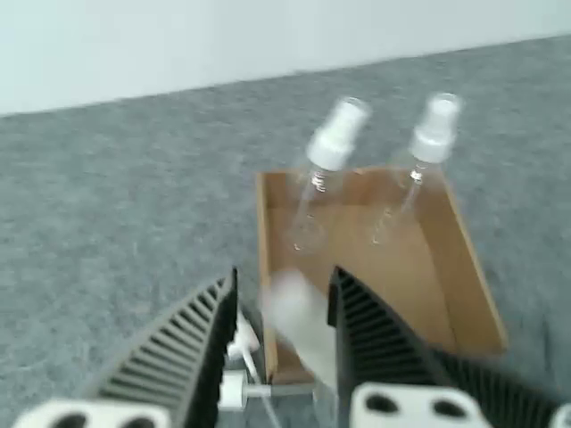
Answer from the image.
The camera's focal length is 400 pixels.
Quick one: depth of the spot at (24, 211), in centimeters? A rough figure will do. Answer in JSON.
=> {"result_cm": 38}
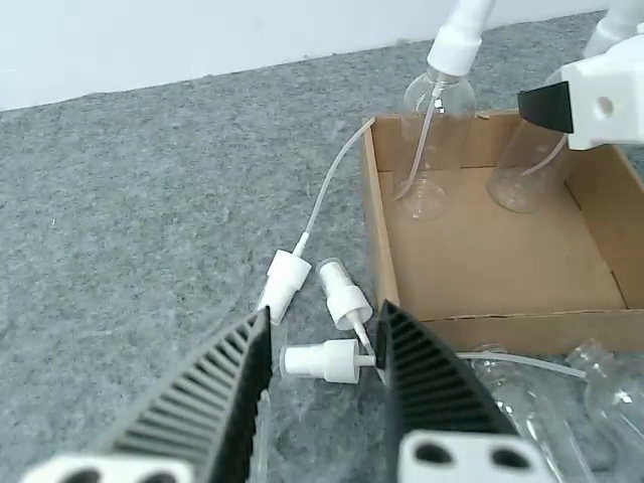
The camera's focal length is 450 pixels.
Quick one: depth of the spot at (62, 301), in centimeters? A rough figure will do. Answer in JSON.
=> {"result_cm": 33}
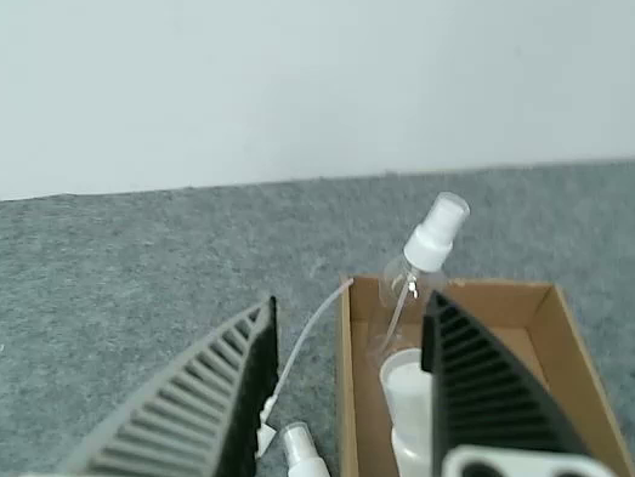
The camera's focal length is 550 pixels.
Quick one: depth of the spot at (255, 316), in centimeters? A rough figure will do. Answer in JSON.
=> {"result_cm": 12}
